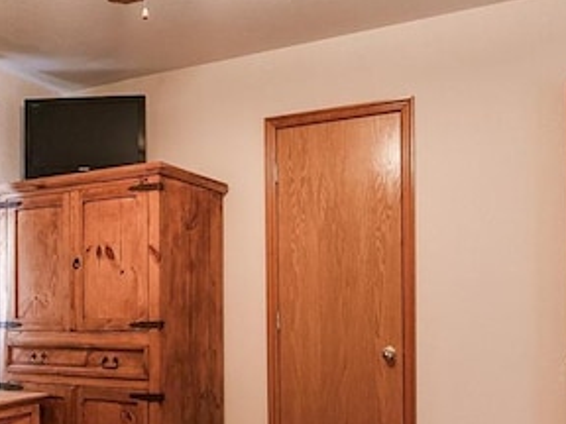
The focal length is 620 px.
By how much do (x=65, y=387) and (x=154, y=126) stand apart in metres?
1.62

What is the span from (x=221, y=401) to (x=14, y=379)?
3.75ft

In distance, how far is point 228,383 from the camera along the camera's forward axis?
11.1 feet

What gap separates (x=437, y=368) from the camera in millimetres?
2976

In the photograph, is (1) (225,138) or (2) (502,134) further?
(1) (225,138)

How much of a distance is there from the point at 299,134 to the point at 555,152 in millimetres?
1227

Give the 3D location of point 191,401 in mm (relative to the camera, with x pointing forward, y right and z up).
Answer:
(3112, -477, -988)

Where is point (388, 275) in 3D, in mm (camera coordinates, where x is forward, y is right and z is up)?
(3109, 513, -328)

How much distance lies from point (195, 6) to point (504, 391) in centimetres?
227

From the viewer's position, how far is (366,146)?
10.7 ft

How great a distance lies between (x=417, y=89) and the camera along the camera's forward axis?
10.6 feet

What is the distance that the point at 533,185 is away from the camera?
2.94 metres

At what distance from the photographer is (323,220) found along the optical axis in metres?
3.28

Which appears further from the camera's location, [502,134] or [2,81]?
[2,81]

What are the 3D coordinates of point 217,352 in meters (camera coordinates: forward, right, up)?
(3.38, -0.37, -0.79)

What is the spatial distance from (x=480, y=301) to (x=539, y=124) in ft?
2.74

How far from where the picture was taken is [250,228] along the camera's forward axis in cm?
346

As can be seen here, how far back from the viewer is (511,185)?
298 centimetres

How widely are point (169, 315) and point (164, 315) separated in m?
0.05

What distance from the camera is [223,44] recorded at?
3446mm

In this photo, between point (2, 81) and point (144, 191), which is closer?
point (144, 191)
